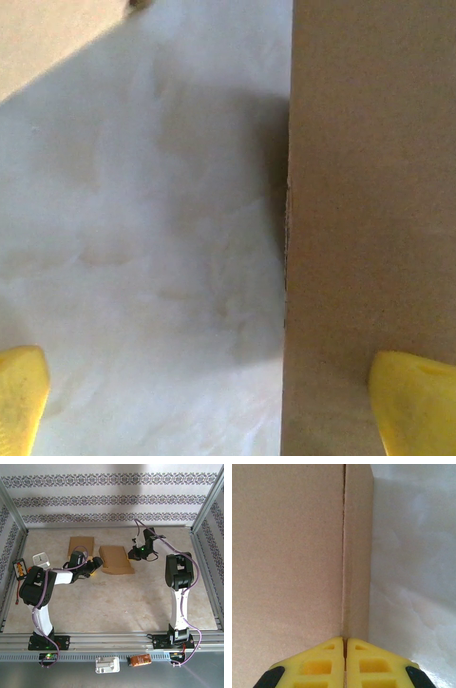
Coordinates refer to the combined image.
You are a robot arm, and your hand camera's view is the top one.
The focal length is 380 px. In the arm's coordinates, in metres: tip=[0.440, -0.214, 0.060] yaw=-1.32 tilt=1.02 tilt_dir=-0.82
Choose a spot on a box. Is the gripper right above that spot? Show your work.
Box: at (402, 191)
Going straight down, the gripper lands at: (98, 336)
Gap right in the picture ~ 0.020 m
Gap up in the picture ~ 0.045 m
Picture right, in the arm's axes = (cos(yaw), sin(yaw)) = (cos(-1.32), sin(-1.32)) = (0.248, -0.969)
Picture up, in the arm's axes = (-sin(yaw), cos(yaw)) = (0.969, 0.248)
Move = gap right * picture right + gap up * picture up = 0.020 * (0.248, -0.969) + 0.045 * (0.969, 0.248) = (0.049, -0.008) m
Target = tip + move = (0.440, -0.214) + (0.049, -0.008) = (0.489, -0.222) m
Distance to move = sqrt(0.049**2 + (-0.008)**2) = 0.050 m
Lined up (within 0.02 m)? 0.050 >= 0.02, so no
